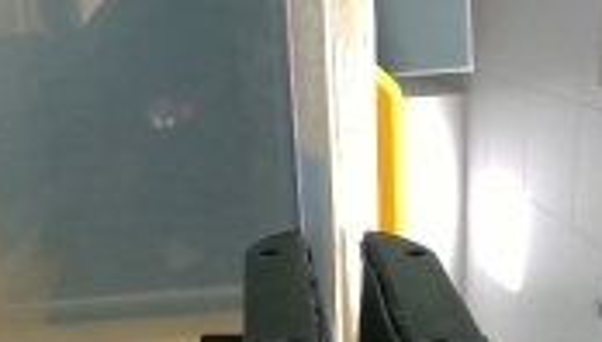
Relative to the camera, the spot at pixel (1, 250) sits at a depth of 17.7 cm.
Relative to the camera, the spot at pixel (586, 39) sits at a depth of 243.1 cm.
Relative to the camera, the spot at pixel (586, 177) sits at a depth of 251.8 cm.
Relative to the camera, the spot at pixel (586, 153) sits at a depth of 250.3 cm.
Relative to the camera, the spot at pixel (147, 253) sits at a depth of 18.2 cm.
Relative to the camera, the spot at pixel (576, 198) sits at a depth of 258.8 cm.
